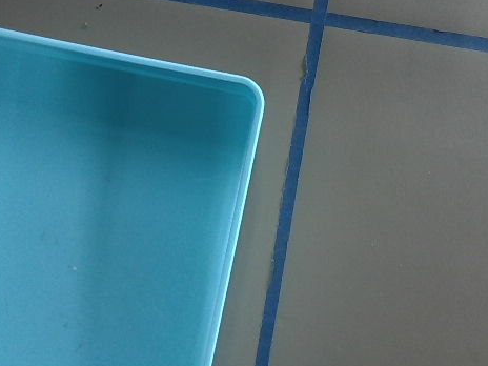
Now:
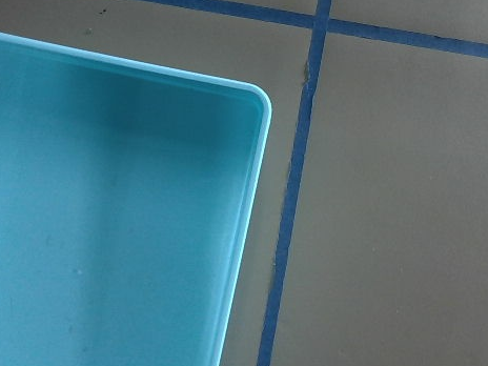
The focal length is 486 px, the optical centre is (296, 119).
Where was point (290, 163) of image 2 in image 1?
[288, 158]
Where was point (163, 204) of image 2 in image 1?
[160, 200]
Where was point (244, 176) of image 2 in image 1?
[242, 171]
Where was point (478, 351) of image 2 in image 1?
[477, 347]
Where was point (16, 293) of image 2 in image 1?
[13, 290]
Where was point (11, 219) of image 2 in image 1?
[7, 215]
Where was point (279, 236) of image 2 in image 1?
[277, 231]
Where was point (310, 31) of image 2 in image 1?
[308, 25]
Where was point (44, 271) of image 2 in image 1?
[41, 268]
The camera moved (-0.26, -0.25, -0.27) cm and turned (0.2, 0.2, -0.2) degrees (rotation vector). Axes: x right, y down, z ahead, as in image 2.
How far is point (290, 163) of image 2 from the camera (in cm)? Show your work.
Same point in image 1: (288, 158)
Lens distortion: small
Corrected for the turn = (288, 158) rotated by (-0.2, -0.2, 0.2) degrees = (286, 160)
Shift in x = 286 - 290 = -4 px, too small to triangulate
Depth ~ 36.6 cm
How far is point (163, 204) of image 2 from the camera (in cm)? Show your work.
Same point in image 1: (160, 200)
Lens distortion: small
Corrected for the turn = (160, 200) rotated by (-0.2, -0.2, 0.2) degrees = (158, 201)
Shift in x = 158 - 163 = -5 px, too small to triangulate
Depth ~ 36.5 cm
